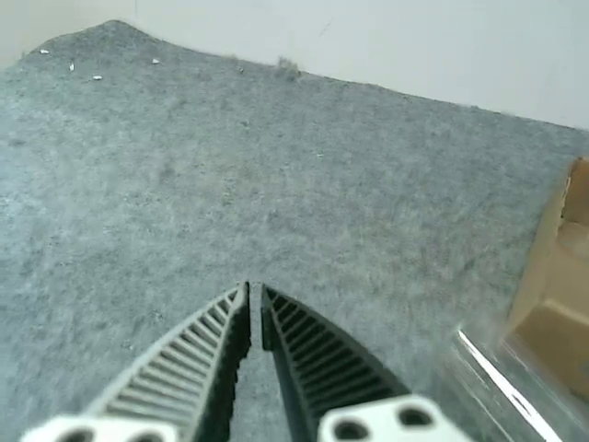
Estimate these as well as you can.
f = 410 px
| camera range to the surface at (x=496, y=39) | 0.45 meters |
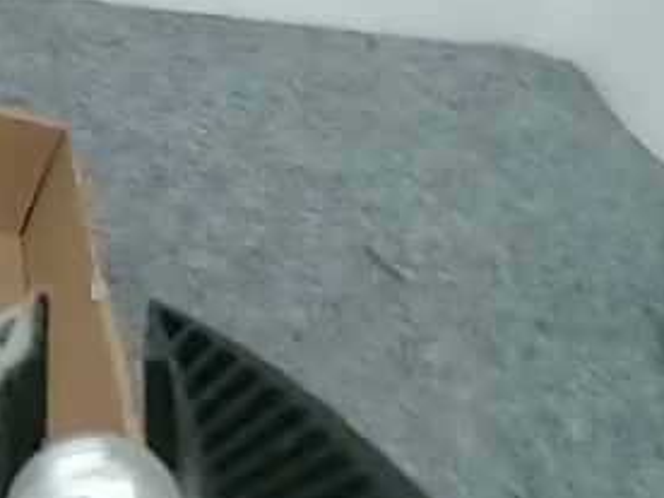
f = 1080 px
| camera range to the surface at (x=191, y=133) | 0.59 meters |
